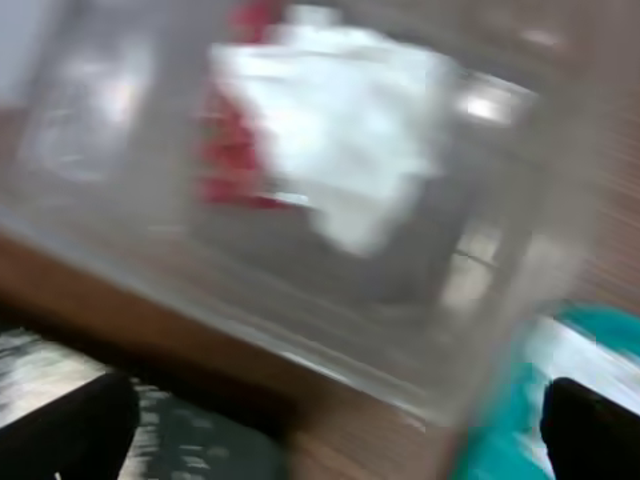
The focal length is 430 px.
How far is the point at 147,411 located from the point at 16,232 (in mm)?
157

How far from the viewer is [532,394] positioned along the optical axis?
245mm

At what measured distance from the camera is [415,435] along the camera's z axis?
0.847 feet

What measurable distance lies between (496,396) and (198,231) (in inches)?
8.35

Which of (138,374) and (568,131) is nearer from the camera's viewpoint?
(568,131)

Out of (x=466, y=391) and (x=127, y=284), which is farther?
(x=127, y=284)

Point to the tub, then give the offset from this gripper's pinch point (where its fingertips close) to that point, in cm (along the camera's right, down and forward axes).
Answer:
(515, 228), offset (11.4, -4.1, 15.9)

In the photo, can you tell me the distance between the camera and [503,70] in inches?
10.24

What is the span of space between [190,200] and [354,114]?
0.12 m

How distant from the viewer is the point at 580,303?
0.24 metres

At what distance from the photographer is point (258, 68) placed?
0.23 metres

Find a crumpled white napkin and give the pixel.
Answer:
(354, 134)

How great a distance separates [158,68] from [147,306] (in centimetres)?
16.0

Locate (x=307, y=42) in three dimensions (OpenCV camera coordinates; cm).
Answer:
(-0.7, -11.1, 24.4)

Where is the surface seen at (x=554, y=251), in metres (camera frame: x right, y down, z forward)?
(0.140, 0.007, 0.250)

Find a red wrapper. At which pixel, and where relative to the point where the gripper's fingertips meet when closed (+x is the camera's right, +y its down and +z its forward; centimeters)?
(238, 147), offset (-4.8, -8.4, 14.3)

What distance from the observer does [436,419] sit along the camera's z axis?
0.841ft

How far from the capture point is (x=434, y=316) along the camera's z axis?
259 mm

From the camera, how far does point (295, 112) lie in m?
0.24
